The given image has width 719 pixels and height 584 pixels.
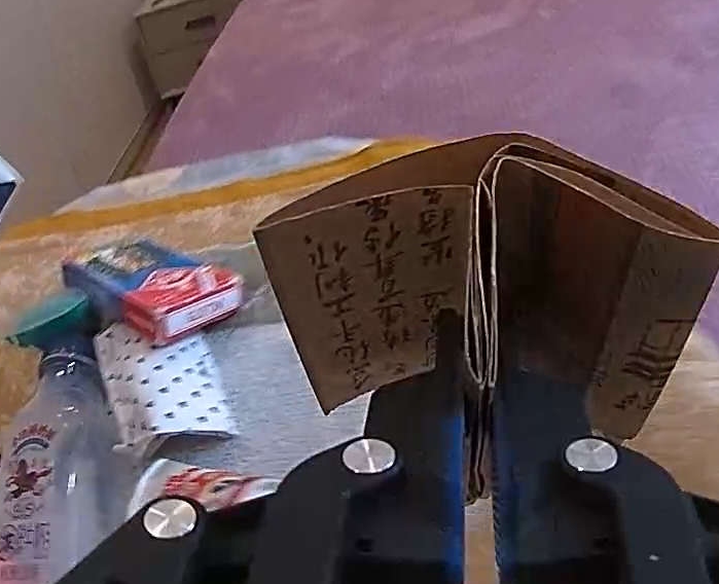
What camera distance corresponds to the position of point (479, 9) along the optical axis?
1.040 meters

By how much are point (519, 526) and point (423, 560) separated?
13 millimetres

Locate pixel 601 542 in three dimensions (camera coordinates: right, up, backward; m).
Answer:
(0.028, -0.032, -0.069)

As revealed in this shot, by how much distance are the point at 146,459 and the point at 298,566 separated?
0.766 ft

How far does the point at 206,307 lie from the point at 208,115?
0.735 meters

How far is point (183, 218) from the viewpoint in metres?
0.407

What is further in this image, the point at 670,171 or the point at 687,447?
the point at 670,171

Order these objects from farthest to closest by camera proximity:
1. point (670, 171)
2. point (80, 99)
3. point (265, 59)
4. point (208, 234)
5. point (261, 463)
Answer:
point (80, 99) > point (265, 59) > point (670, 171) > point (208, 234) > point (261, 463)

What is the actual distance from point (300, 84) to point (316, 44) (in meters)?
0.163

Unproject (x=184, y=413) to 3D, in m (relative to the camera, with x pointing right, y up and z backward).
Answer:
(-0.078, -0.055, -0.271)

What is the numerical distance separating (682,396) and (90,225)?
1.295ft

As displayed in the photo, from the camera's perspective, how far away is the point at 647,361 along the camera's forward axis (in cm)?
12.0

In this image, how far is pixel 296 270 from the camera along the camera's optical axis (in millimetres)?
126

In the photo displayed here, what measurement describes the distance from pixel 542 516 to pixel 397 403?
0.030 meters

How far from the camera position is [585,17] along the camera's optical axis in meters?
0.930

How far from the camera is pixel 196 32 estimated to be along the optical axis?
1.990 meters

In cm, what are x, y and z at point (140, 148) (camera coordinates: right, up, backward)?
(-79.0, 47.3, -211.7)

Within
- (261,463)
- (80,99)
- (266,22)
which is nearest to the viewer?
(261,463)

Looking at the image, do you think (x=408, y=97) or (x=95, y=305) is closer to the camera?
(x=95, y=305)

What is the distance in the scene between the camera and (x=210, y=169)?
0.450 metres

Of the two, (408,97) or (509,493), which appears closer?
(509,493)

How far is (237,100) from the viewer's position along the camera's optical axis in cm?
98.8

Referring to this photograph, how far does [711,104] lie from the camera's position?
676 millimetres
